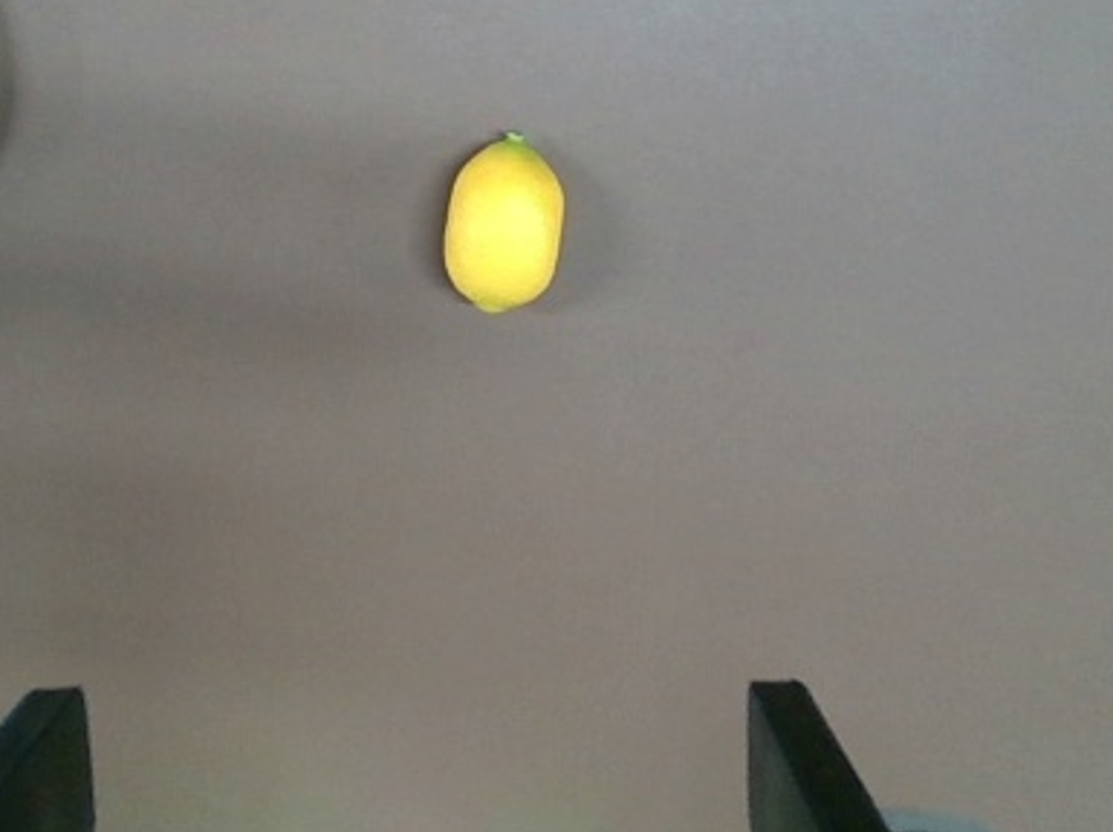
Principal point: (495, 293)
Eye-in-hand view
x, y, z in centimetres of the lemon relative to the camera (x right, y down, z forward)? (0.4, -3.6, 55.3)
